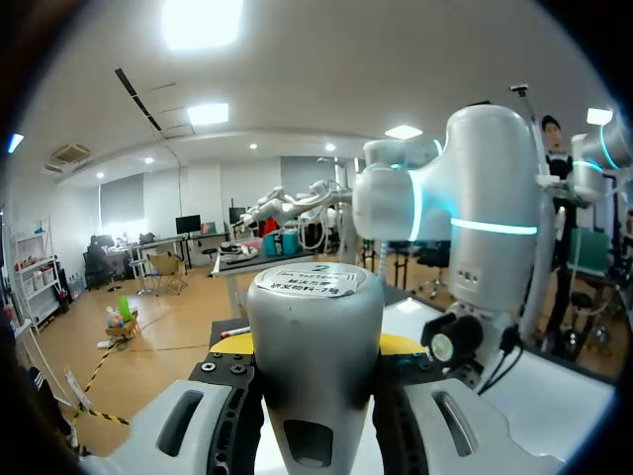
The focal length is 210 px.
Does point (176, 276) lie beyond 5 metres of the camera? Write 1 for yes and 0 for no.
0

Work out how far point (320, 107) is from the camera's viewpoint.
About 2.71 metres.

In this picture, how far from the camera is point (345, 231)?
About 2.35 metres.

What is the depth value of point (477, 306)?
About 0.15 metres.

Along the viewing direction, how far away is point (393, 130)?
About 3.57 metres.

